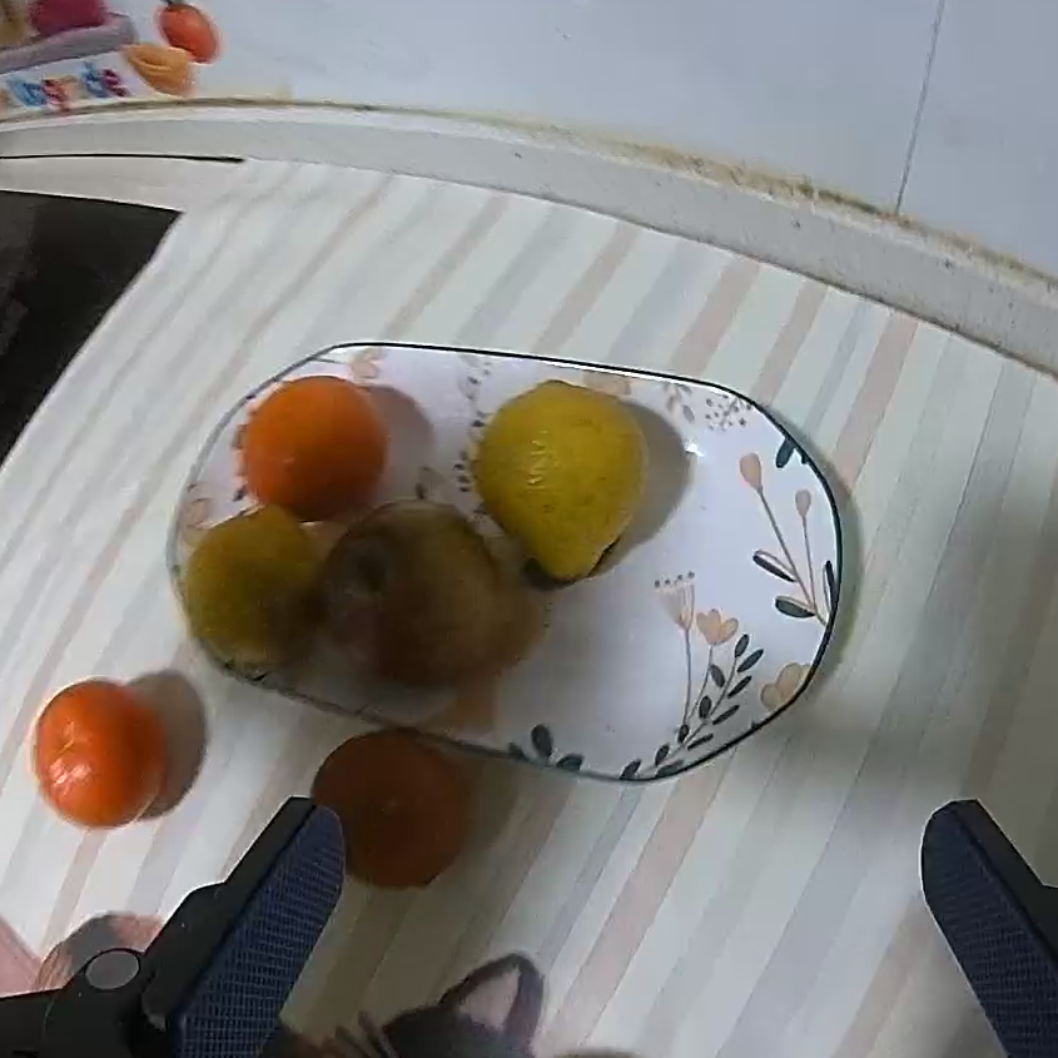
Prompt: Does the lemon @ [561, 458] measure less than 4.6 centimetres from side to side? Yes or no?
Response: no

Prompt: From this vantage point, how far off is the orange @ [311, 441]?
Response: Looks like 27.4 centimetres.

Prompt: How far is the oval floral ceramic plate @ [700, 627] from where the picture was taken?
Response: Its depth is about 28.3 centimetres.

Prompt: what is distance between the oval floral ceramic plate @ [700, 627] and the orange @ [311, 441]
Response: Looks like 16.3 centimetres.

